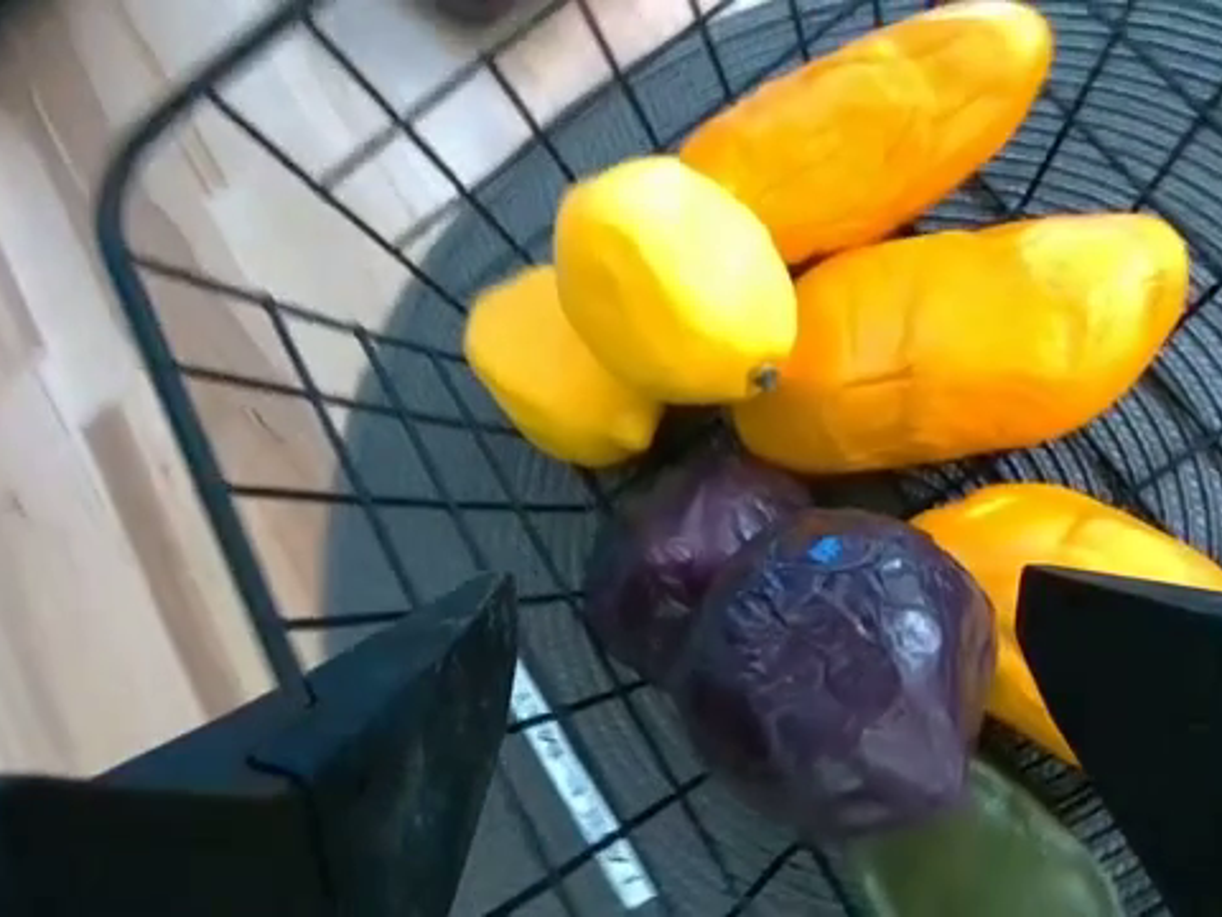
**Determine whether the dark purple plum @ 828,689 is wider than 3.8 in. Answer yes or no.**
no

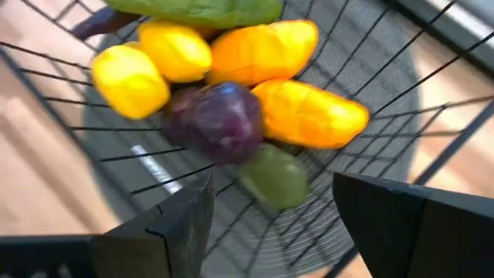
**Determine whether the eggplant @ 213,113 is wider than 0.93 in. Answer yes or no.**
yes

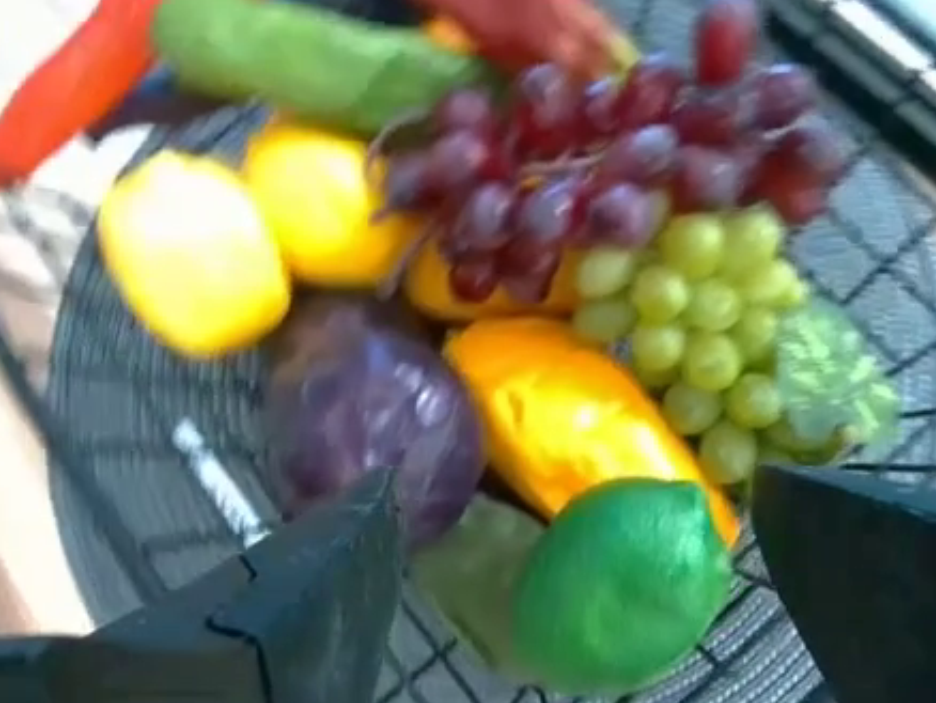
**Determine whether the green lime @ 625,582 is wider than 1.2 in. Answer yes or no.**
yes

